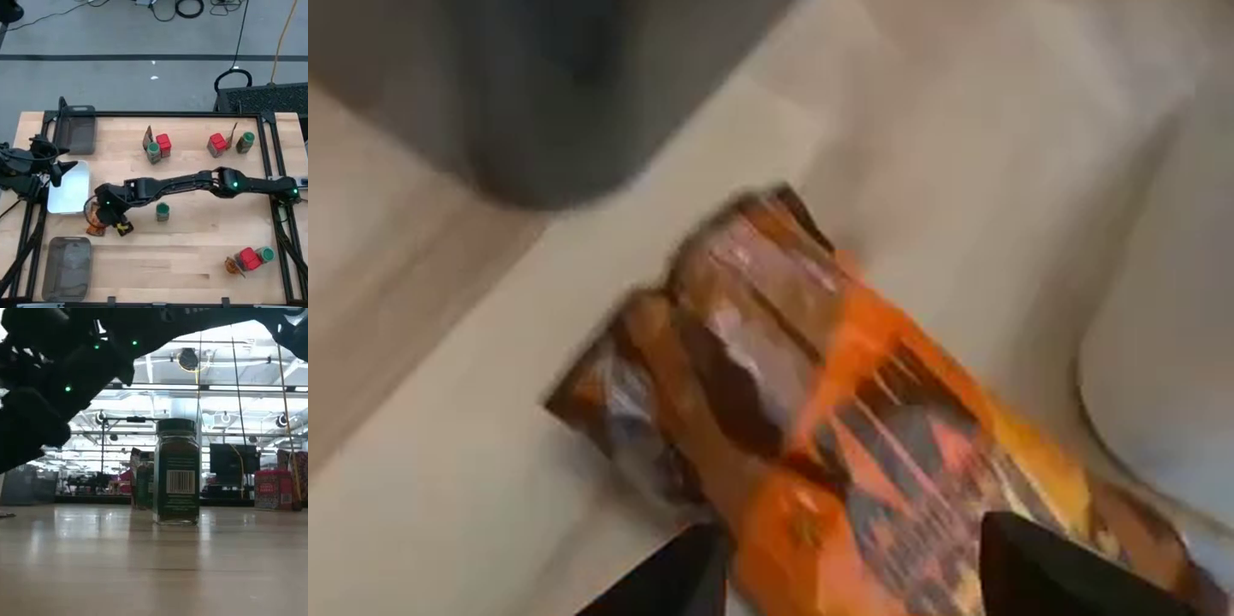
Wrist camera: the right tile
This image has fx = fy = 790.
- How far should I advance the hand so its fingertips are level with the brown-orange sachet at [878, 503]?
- 0.024 m
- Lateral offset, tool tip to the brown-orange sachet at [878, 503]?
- 0.008 m to the right
